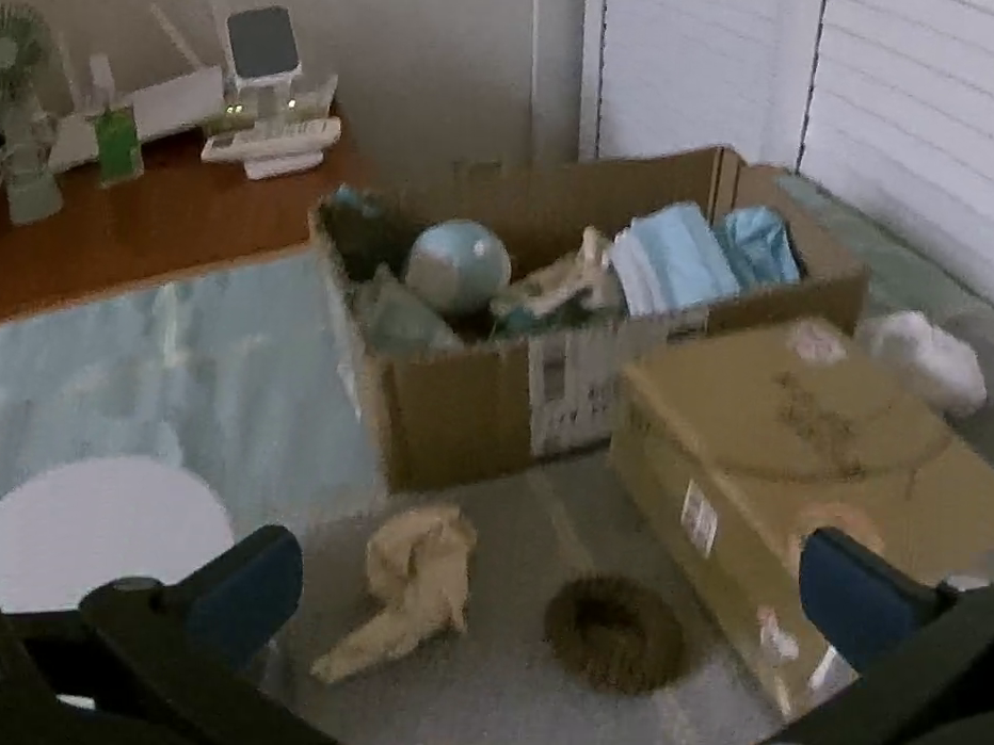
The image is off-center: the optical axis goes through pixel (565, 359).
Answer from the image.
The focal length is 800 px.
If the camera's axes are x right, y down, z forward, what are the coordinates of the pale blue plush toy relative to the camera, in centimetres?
(-4.4, -3.6, 35.8)

